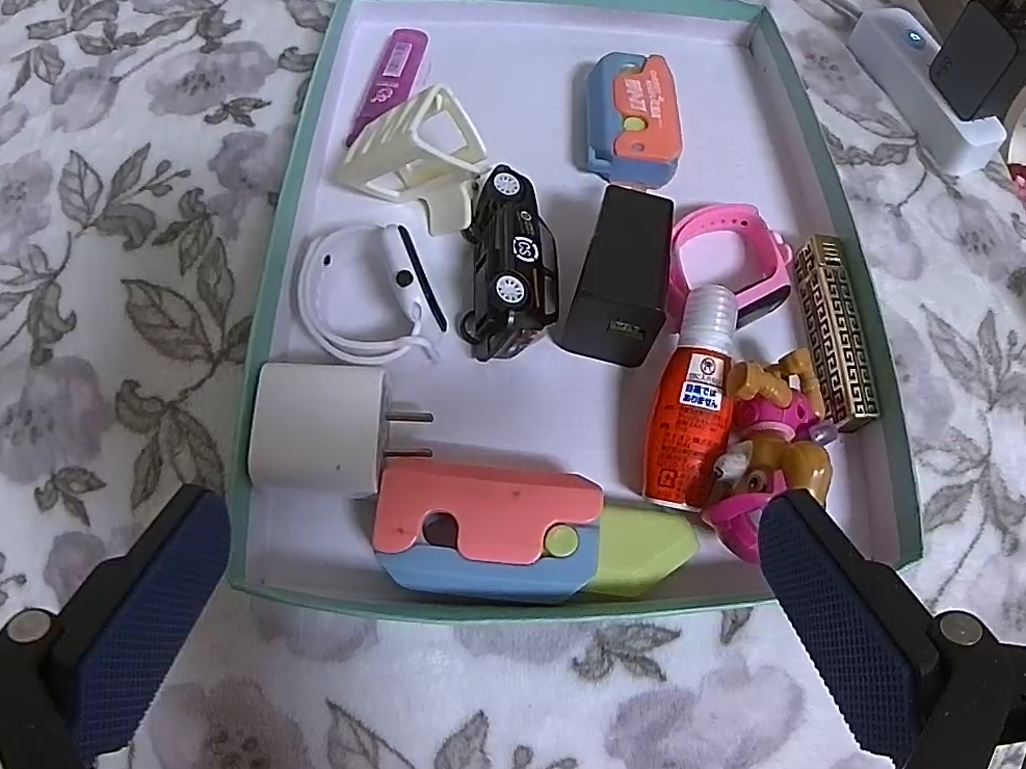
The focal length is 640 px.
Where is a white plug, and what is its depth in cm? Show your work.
Position in the image: (319, 429)
Opposite edges: (334, 492), (345, 365)
Size in pixels = √((345 - 334)² + (492 - 365)²) = 127 px
Actual size ≈ 4.0 cm
Depth = focal length · actual size / size in pixels = 640 · 4.0 / 127 = 20.2 cm
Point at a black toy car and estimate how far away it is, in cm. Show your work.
Position in the image: (515, 263)
Opposite edges: (505, 358), (517, 171)
Size in pixels = √((517 - 505)² + (358 - 171)²) = 187 px
Actual size ≈ 6.8 cm
Depth = focal length · actual size / size in pixels = 640 · 6.8 / 187 = 23.3 cm
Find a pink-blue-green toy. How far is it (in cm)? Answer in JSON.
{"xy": [509, 533], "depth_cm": 18.4}
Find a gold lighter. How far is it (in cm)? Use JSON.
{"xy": [842, 330], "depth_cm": 21.9}
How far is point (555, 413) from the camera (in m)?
0.22
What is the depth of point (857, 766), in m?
0.16
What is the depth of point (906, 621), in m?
0.06
